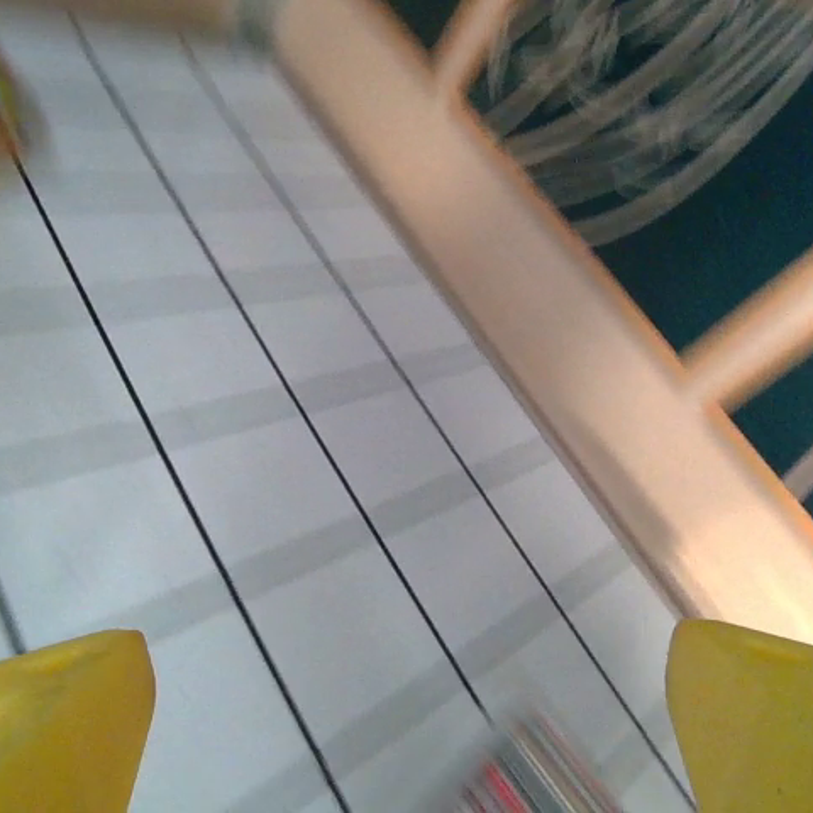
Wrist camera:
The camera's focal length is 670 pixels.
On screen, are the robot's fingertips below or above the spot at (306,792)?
Above.

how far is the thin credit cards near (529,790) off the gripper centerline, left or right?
6.8 cm right.

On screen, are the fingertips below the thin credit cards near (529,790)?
No.

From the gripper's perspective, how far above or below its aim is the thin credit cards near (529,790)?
24.9 cm down.

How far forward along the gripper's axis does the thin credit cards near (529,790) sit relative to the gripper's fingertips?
Around 14.8 cm.

